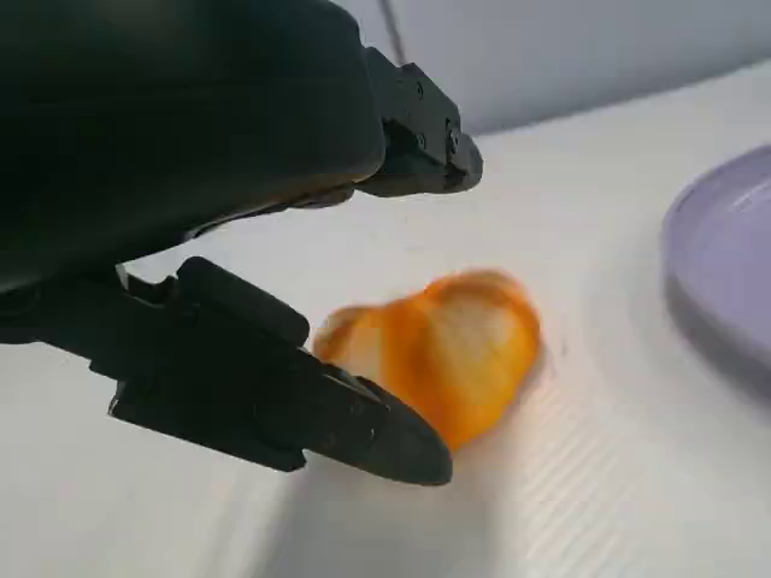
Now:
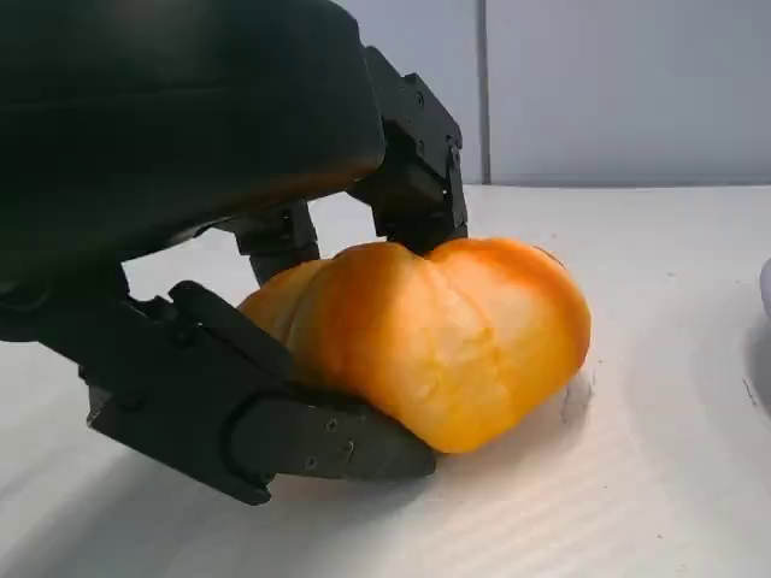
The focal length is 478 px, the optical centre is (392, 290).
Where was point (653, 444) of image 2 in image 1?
[616, 389]
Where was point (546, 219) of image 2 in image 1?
[491, 182]
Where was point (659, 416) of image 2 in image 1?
[616, 363]
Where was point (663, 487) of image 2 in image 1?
[626, 419]
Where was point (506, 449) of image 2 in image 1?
[519, 420]
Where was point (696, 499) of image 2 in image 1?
[648, 422]
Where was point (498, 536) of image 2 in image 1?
[531, 485]
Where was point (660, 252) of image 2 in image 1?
[592, 198]
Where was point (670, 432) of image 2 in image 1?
[625, 375]
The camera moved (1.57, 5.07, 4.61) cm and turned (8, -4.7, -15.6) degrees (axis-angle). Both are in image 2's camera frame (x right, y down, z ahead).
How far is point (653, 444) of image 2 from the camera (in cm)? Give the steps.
Match in image 1: (616, 389)
Lens distortion: small
Corrected for the turn = (616, 389) rotated by (-8, 4.7, 15.6) degrees = (630, 535)
Shift in y = 535 - 444 = 91 px
Pixels from centre = 535 - 290 = 245 px
Depth = (focal length × move down - pixels from centre × move ahead) / shift = (478 × 5.07 - 245 × 4.61) / 91 = (2423.46 - 1129.45) / 91 = 1294.01 / 91 = 14.2 cm
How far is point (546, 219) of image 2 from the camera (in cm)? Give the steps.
Match in image 1: (491, 182)
Lens distortion: small
Corrected for the turn = (491, 182) rotated by (-8, 4.7, 15.6) degrees = (547, 284)
Shift in y = 284 - 219 = 65 px
Pixels from centre = 284 - 290 = -6 px
Depth = (focal length × move down - pixels from centre × move ahead) / shift = (478 × 5.07 - (-6) × 4.61) / 65 = (2423.46 - (-27.66)) / 65 = 2451.12 / 65 = 37.7 cm
